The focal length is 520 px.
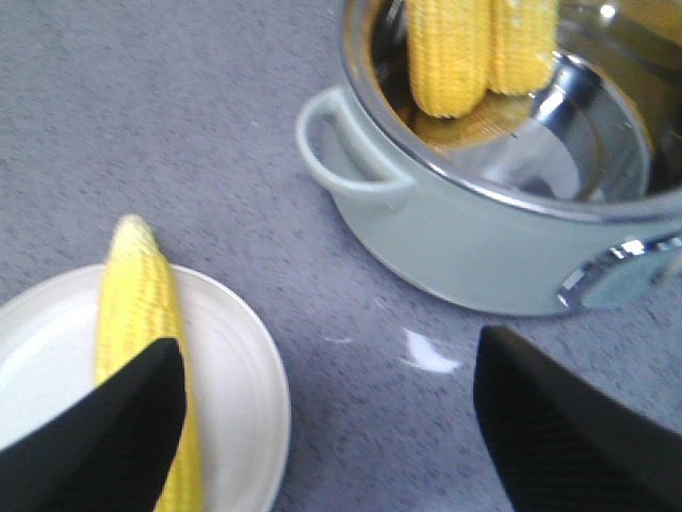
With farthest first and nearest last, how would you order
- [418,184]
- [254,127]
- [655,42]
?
[254,127] → [655,42] → [418,184]

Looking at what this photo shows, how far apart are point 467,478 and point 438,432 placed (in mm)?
28

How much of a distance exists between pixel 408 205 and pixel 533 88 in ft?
0.507

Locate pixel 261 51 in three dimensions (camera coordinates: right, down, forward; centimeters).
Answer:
(-6.0, -16.0, 46.3)

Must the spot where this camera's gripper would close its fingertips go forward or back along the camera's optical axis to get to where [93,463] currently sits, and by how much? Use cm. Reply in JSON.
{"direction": "back", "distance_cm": 4.4}

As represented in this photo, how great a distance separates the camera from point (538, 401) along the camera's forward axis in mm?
90

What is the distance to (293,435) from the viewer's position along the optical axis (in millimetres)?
310

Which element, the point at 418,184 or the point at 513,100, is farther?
the point at 513,100

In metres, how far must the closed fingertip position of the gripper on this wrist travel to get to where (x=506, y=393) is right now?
0.038

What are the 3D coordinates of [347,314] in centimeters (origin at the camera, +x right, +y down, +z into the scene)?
(1.2, 5.2, 34.7)

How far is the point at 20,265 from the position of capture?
35.6 centimetres

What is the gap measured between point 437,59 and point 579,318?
0.192 m

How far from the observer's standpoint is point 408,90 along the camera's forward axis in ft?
1.183

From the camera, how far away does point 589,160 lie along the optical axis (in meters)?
0.378

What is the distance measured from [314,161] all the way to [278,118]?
0.184 m

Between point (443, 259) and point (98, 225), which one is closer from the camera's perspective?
point (443, 259)

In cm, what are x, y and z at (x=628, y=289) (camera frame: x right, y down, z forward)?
(15.7, 2.9, 28.1)

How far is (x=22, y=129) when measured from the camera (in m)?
0.413

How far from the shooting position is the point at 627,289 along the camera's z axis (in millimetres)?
280

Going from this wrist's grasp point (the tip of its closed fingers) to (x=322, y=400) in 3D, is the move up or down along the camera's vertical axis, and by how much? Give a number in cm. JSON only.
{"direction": "down", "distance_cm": 7.0}

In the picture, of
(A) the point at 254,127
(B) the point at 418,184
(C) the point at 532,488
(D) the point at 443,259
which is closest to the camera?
(C) the point at 532,488

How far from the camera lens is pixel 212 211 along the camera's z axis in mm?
382

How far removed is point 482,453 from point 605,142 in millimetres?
230

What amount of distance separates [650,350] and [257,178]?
0.290m

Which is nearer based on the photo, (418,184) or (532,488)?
(532,488)

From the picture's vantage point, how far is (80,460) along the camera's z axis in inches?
2.85

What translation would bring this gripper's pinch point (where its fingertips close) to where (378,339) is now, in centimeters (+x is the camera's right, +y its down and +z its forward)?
(3.1, 3.7, 21.9)
